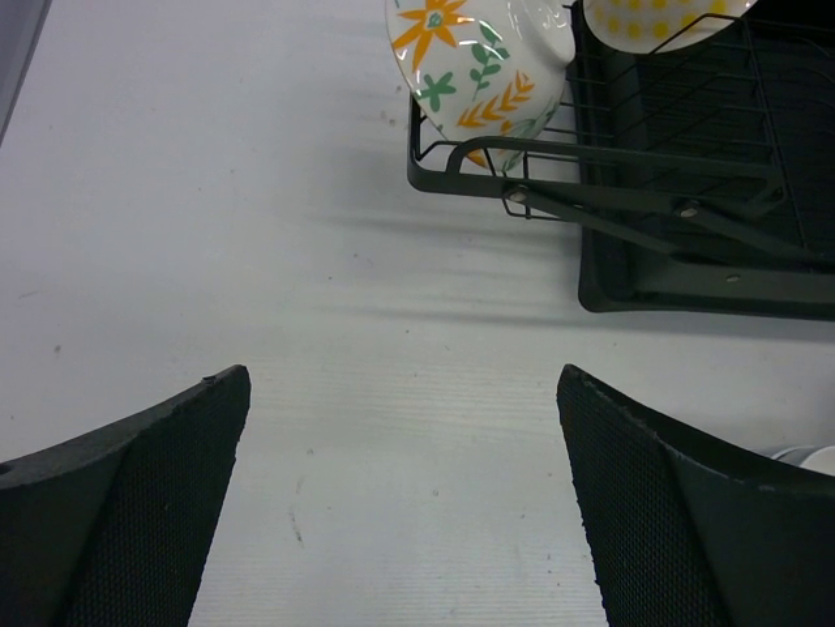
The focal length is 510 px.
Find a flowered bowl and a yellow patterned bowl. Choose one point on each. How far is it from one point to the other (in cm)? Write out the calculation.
Flowered bowl: pixel (483, 64), depth ≈ 23.5 cm
Yellow patterned bowl: pixel (636, 26), depth ≈ 32.4 cm
Difference across the image ≈ 12.9 cm
Depth difference = 32.4 - 23.5 = 8.9 cm
Total distance = √(difference across the image² + depth difference²) = √(12.9² + 8.9²) = 15.7 cm
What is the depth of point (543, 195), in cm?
26.2
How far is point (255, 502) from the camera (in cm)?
34.6
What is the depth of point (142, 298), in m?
0.377
